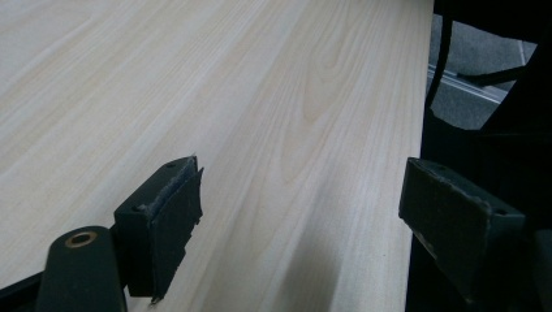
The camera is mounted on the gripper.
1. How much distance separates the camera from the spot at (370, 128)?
0.174 meters
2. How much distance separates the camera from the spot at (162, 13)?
0.199 meters
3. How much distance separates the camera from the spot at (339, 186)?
0.150 meters
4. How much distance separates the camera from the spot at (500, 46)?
1.341 meters
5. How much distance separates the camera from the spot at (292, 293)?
0.121 meters
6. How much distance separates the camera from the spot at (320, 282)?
0.124 meters
